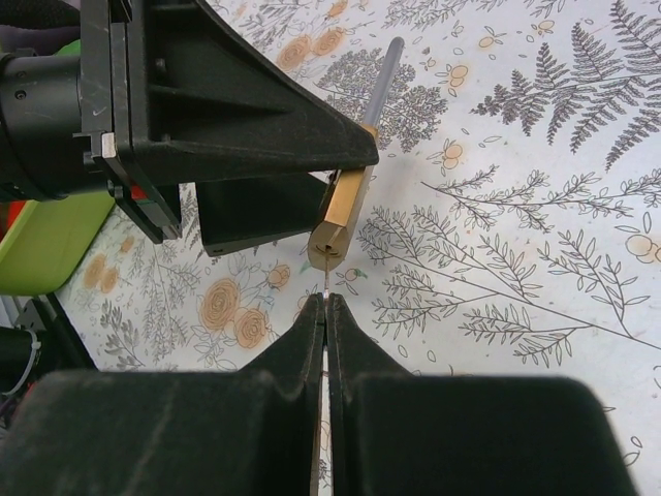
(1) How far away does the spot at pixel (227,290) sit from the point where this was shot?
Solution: 11.8 in.
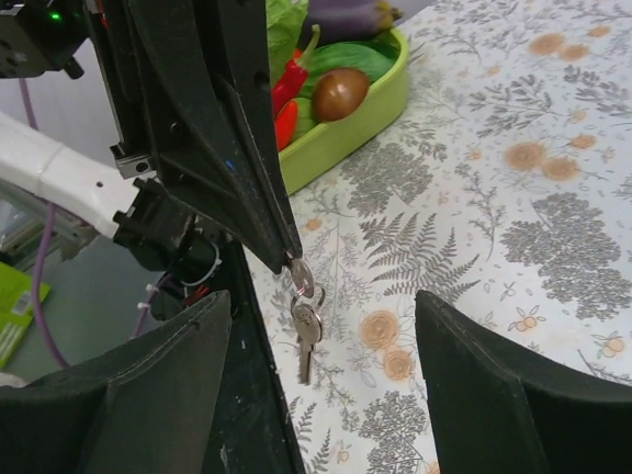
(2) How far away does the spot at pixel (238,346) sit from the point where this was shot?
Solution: 19.4 in.
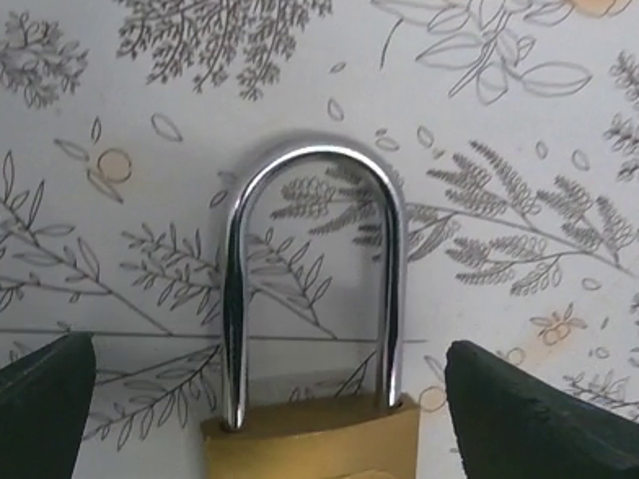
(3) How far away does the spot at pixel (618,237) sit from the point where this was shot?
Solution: 7.5 in.
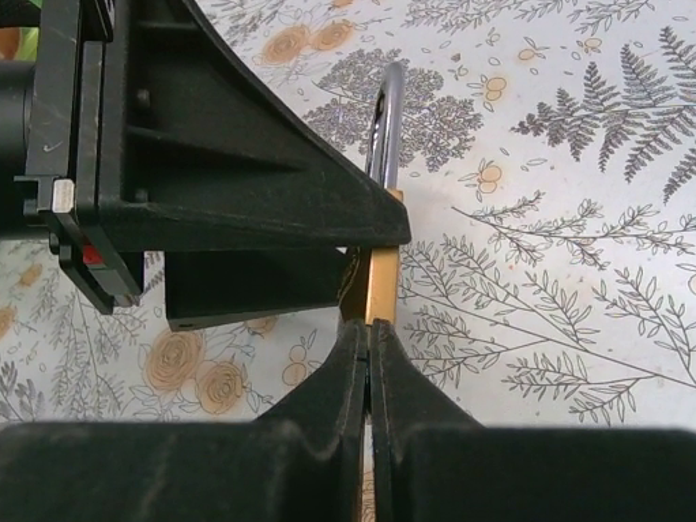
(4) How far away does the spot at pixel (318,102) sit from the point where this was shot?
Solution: 13.6 in.
